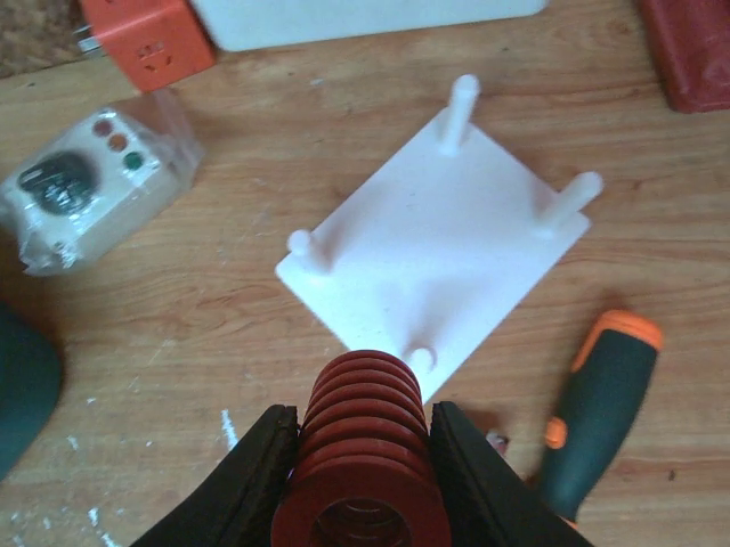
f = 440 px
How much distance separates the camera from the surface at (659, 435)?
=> That's 25 cm.
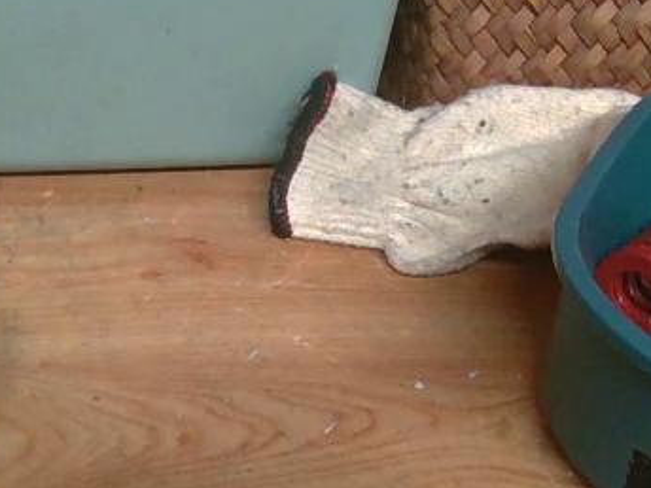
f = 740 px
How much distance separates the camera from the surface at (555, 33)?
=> That's 32 cm.
